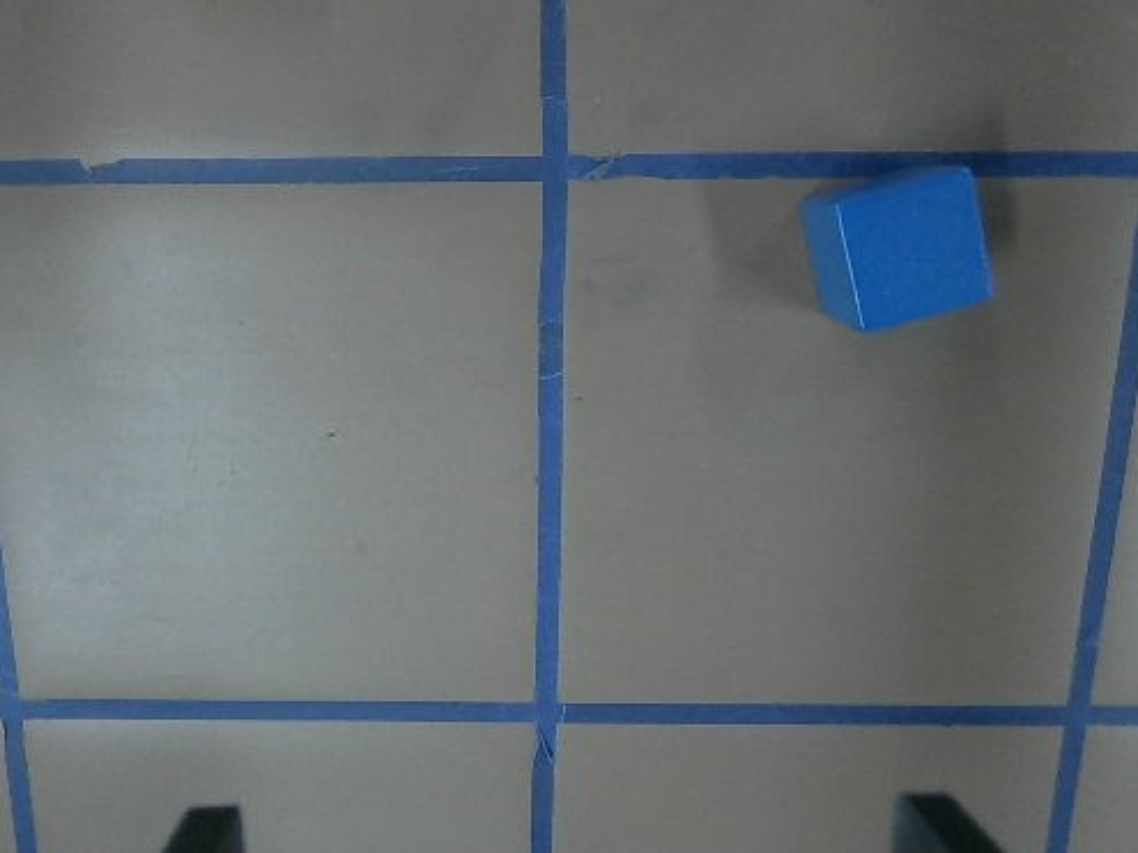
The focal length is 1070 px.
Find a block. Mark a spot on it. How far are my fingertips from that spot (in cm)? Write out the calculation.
Where the fingertips would meet: at (562, 827), depth ≈ 16.0 cm
Block: at (900, 254), depth ≈ 38.1 cm
Forward = object depth - fingertip depth = 38.1 - 16.0 = 22.1 cm
Right of the fingertips ≈ 13.7 cm
Down from the fingertips ≈ -12.5 cm
Total distance = √(forward² + right² + down²) = √(22.1² + 13.7² + (-12.5)²) = 28.9 cm
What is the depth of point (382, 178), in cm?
42.9
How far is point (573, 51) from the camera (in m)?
0.416
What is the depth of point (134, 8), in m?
0.416
